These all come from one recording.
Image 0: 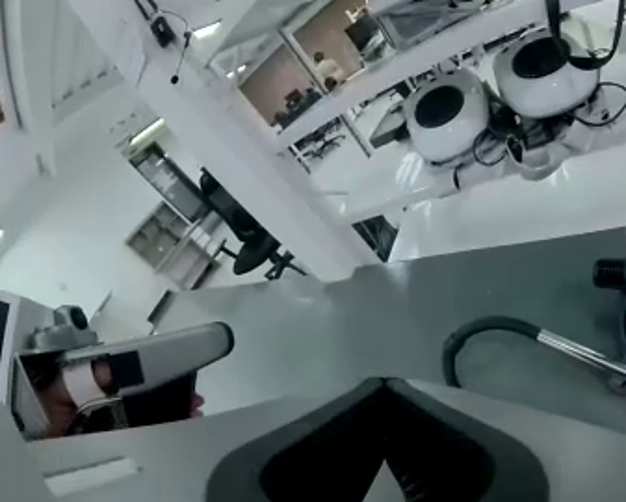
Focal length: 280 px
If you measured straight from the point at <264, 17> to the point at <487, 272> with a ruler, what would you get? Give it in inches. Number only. 49.9
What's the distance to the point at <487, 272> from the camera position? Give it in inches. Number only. 33.6
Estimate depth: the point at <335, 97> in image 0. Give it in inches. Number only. 32.0
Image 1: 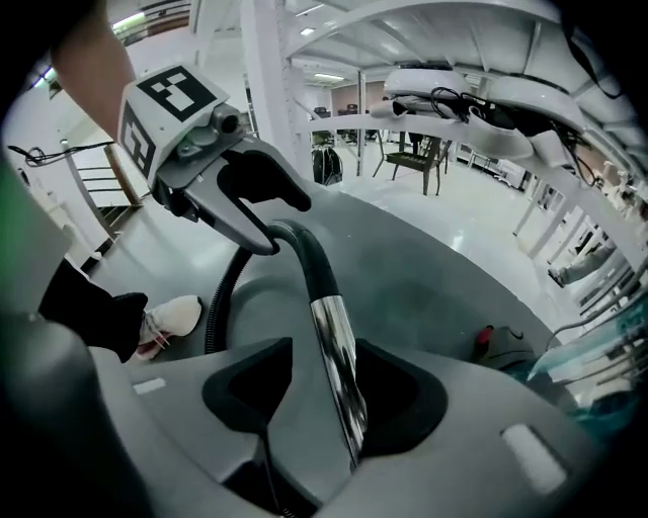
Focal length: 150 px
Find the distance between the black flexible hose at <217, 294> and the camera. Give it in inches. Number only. 11.9
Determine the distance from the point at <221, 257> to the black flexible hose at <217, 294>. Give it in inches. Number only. 6.8
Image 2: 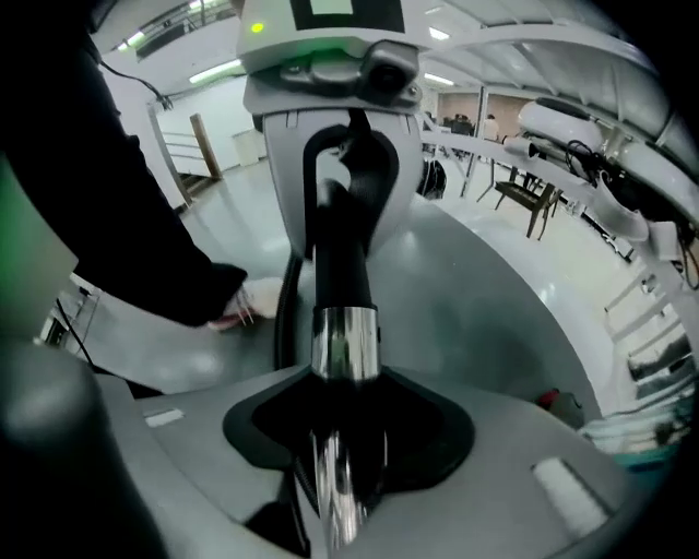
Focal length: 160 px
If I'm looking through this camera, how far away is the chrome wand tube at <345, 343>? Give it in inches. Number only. 3.4
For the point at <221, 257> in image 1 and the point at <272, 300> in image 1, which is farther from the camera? point at <221, 257> in image 1
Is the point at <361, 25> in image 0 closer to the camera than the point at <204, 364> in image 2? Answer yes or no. No
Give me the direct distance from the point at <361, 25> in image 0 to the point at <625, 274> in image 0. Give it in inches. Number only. 241.2
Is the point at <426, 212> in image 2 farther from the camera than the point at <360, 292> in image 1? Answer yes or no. Yes
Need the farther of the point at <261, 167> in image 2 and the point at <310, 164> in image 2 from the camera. point at <261, 167> in image 2
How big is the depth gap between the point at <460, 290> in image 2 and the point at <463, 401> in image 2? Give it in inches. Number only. 12.7
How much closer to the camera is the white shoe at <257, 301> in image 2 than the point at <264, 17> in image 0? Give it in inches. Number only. 22.2
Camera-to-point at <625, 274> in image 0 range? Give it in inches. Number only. 10.0
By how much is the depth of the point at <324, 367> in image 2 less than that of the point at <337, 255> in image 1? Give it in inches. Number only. 12.5
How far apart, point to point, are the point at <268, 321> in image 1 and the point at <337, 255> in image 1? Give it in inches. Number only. 9.0
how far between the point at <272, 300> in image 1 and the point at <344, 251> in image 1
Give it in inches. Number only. 8.7
